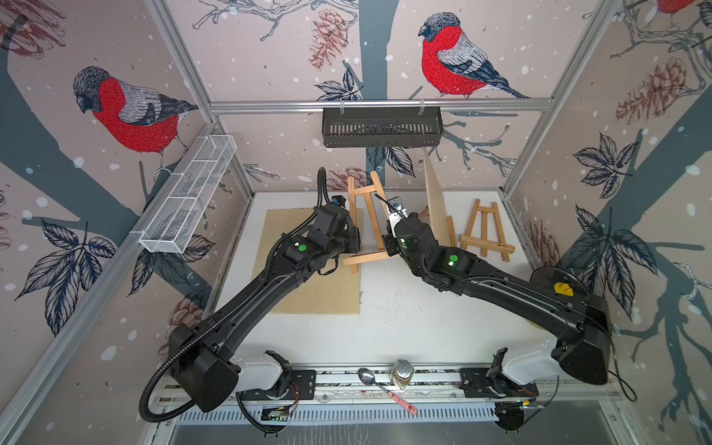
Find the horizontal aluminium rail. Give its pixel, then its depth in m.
(422, 107), 0.916 m
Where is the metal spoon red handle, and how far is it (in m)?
(366, 376), 0.760 m
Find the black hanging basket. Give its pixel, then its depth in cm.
(346, 127), 107.8 cm
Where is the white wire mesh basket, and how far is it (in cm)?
(168, 232), 70.6 cm
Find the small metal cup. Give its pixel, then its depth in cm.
(402, 373), 67.0 cm
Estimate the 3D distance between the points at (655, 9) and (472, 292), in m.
0.758
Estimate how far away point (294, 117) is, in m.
1.005
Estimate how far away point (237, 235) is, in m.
1.146
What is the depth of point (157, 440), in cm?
67.9
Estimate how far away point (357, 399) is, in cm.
72.7
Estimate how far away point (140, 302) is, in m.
0.682
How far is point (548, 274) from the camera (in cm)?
88.1
